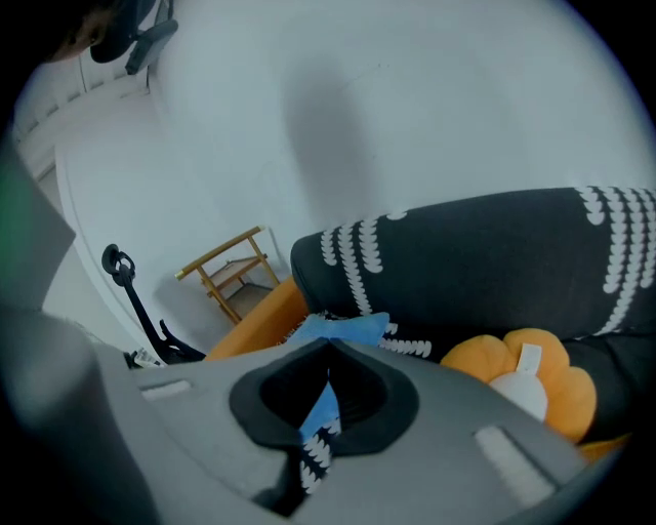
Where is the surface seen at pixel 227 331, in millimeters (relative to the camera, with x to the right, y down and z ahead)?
(-836, 554, 1067)

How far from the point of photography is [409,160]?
25.0 centimetres

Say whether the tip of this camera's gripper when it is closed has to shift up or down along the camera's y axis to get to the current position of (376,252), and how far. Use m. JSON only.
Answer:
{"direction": "up", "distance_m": 0.077}

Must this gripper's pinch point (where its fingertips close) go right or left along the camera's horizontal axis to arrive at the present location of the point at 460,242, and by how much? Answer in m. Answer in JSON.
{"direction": "right", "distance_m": 0.230}

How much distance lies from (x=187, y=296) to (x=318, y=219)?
3.734 feet

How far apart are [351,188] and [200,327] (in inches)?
53.41

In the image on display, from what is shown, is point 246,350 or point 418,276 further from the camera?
point 246,350

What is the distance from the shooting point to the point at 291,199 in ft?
1.583

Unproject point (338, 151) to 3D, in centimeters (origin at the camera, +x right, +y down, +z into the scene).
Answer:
(2.0, -26.1, 31.6)

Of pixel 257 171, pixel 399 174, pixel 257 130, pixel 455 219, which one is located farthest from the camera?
pixel 257 171

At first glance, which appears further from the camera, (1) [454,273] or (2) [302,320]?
(2) [302,320]

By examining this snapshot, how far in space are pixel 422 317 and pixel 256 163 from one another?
27.52 inches

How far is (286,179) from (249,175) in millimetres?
210

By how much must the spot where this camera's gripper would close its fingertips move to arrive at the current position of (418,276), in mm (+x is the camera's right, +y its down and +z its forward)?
(191, -26, 190)

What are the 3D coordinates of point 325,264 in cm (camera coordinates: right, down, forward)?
(-1.4, 0.2, 45.0)

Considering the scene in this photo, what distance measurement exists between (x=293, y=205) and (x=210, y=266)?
0.950 m

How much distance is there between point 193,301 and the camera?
90.3 centimetres

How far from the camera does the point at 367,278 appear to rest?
378mm

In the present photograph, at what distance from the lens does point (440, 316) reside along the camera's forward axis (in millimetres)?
298

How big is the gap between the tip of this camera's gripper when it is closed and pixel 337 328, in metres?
0.301

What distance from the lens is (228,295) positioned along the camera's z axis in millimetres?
1062

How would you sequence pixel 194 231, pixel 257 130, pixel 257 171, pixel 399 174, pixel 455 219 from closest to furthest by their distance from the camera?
pixel 455 219 → pixel 399 174 → pixel 257 130 → pixel 257 171 → pixel 194 231

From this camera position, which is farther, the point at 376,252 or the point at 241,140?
the point at 241,140

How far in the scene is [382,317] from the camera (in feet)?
1.199

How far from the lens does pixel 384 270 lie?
1.114ft

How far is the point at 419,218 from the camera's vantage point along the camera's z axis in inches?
9.83

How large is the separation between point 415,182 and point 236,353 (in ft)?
2.002
